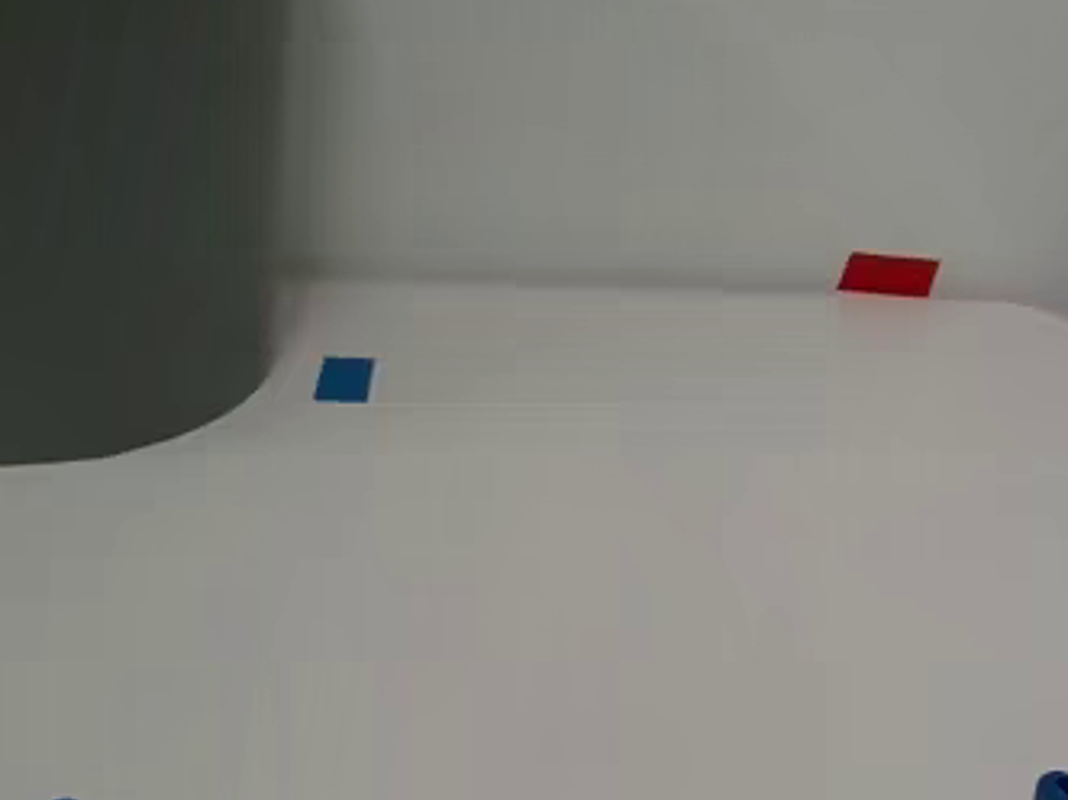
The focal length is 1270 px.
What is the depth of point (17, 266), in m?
0.36
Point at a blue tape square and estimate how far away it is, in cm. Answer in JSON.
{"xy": [343, 379], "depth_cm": 46.2}
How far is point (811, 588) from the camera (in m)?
0.36
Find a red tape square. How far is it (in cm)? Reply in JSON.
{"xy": [885, 272], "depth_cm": 58.8}
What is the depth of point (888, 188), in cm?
56.7
